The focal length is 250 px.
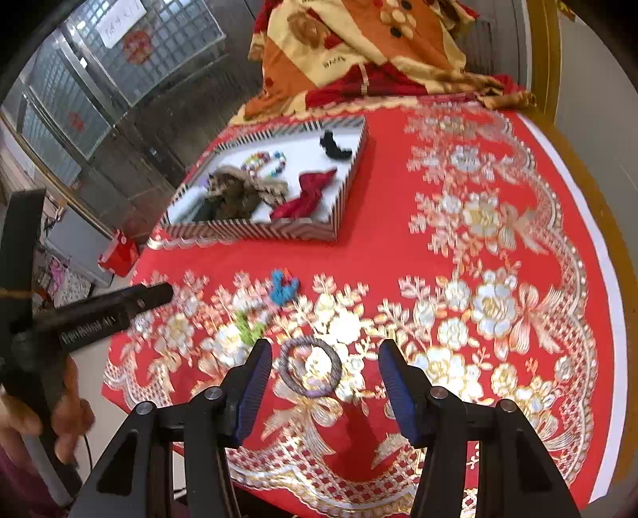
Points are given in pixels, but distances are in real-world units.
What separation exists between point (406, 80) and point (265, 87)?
0.371 meters

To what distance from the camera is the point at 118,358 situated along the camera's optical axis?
307 millimetres

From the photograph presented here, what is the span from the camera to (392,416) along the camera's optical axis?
6.85 inches

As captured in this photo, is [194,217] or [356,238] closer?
[356,238]

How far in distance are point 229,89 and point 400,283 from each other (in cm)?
95.4

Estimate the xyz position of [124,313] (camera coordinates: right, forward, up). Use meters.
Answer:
(-0.116, 0.110, -0.018)

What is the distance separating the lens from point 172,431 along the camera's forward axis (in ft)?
0.197

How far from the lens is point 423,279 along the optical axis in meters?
0.220

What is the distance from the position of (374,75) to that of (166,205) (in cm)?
145.9

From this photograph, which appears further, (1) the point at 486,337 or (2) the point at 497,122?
(2) the point at 497,122

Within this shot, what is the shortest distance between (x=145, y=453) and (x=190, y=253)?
1.166 feet

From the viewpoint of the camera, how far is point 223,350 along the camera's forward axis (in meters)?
0.251

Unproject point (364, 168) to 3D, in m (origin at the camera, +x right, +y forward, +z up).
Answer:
(0.060, 0.315, 0.161)

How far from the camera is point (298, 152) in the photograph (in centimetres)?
37.5

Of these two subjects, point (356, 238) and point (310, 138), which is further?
point (310, 138)

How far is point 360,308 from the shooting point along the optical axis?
0.745ft

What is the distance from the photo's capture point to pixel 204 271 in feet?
1.037
